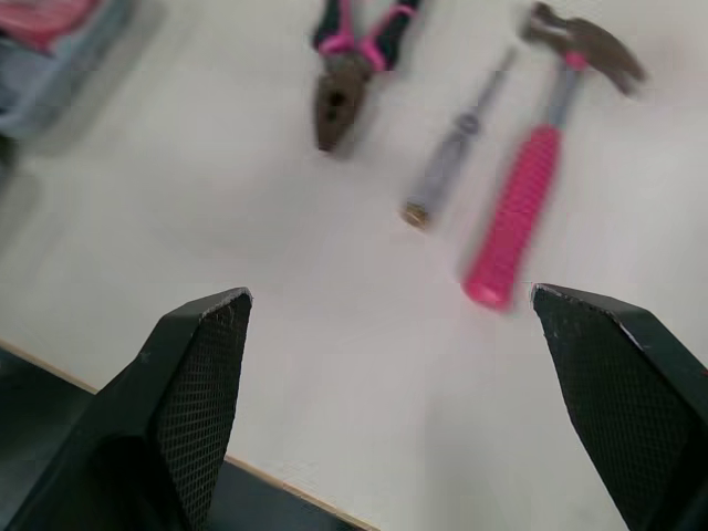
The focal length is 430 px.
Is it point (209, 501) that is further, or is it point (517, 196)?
point (517, 196)

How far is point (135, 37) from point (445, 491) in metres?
0.284

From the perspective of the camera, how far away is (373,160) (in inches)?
9.06

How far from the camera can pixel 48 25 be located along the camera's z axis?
0.218 meters

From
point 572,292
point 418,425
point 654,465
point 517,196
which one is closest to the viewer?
point 654,465

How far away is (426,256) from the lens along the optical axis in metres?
0.217

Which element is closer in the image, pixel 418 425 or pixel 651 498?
pixel 651 498

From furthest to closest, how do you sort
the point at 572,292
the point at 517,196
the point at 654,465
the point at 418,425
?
1. the point at 517,196
2. the point at 418,425
3. the point at 572,292
4. the point at 654,465

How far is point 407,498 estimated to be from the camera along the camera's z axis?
18.4 centimetres

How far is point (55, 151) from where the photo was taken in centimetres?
21.8

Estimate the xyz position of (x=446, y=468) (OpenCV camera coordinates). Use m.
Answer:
(0.038, 0.087, 0.185)

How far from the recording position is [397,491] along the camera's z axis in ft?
0.607

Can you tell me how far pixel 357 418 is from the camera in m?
0.192

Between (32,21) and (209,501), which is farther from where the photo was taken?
(32,21)

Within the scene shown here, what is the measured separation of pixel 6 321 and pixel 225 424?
181 mm

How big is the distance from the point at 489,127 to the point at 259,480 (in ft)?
0.696

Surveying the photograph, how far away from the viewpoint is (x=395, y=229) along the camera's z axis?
220mm

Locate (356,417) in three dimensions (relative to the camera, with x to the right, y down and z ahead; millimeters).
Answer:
(0, 68, 192)

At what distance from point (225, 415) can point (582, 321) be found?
7.0 centimetres

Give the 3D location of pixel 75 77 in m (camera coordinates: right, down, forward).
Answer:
(-0.146, -0.097, 0.221)

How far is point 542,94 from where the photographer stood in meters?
0.247

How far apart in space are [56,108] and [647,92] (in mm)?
328

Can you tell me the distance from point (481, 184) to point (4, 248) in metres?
0.240
